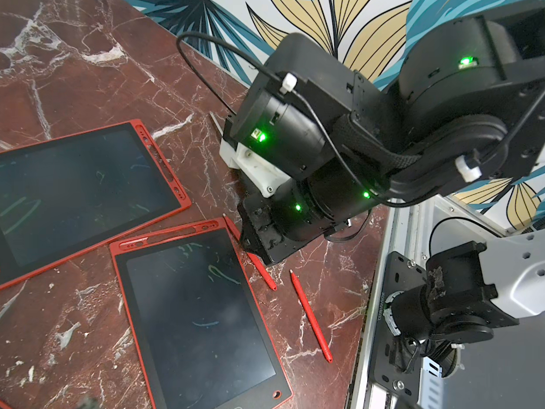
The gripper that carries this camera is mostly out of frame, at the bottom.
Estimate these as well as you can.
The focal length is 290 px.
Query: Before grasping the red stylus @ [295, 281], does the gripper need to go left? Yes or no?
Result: no
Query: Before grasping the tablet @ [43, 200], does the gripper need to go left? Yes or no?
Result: yes
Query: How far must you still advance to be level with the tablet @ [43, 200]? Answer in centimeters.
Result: The tablet @ [43, 200] is 24.9 centimeters ahead.
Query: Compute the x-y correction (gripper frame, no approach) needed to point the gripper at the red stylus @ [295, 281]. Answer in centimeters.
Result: Move 6.6 centimeters right and 13.3 centimeters down.
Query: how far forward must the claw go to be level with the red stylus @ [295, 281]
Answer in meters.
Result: It's 0.267 meters.
